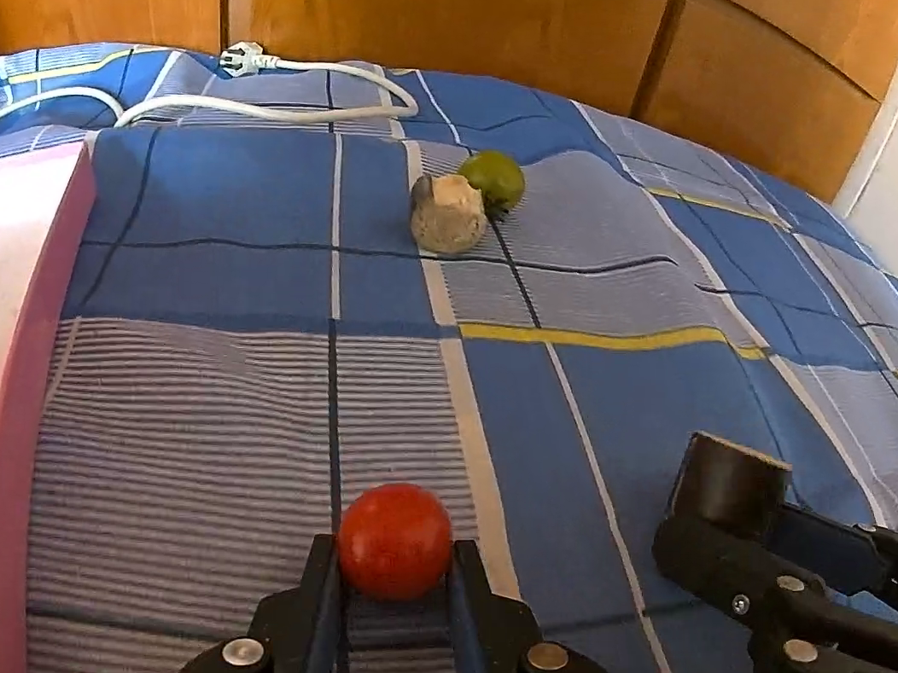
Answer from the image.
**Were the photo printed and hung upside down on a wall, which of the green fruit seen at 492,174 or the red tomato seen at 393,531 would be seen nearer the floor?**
The green fruit

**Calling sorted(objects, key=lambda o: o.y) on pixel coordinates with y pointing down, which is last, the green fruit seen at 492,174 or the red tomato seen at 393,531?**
The red tomato

